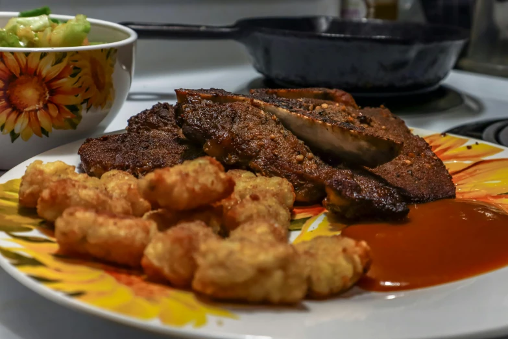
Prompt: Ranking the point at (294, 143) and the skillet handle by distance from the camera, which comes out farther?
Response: The skillet handle.

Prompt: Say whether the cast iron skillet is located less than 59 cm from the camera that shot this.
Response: No.

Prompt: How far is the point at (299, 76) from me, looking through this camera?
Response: 84.6 cm.

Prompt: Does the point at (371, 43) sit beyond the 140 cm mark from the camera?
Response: No.

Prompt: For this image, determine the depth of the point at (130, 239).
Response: 49.5 cm.

